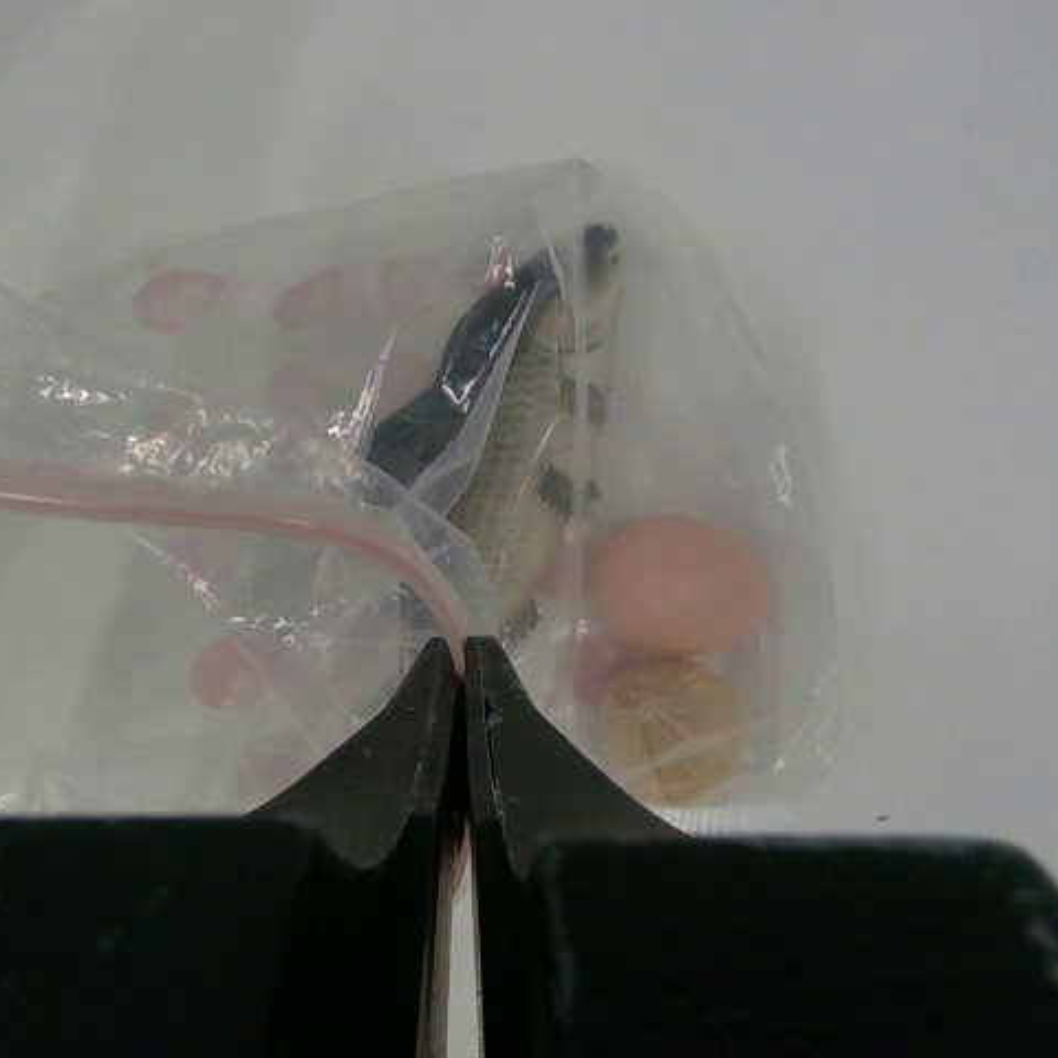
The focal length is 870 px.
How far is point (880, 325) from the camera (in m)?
0.328
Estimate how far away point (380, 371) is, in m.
0.314
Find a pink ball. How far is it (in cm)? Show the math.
Position in the image: (677, 583)
Endpoints: (591, 586), (765, 586)
Span in pixels = 765 − 591 = 174 px
Real span ≈ 6.3 cm
Depth = focal length × real span / span in pixels = 870 × 6.3 / 174 = 31.5 cm
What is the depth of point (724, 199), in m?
0.337
